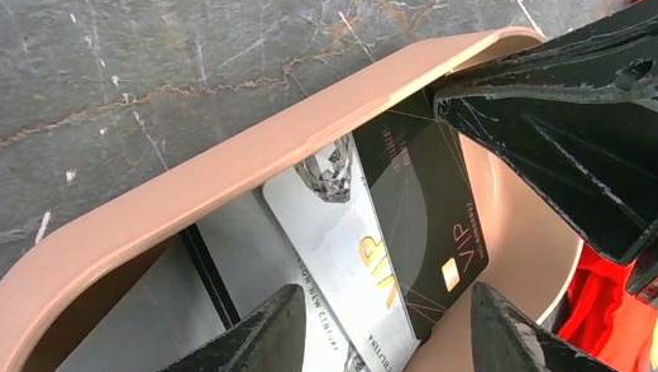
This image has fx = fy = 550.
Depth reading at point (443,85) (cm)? 17.5 cm
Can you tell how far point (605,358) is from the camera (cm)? 28.2 cm
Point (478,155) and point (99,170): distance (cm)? 13.5 cm
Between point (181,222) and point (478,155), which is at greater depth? point (478,155)
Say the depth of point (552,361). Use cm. 8.5 cm
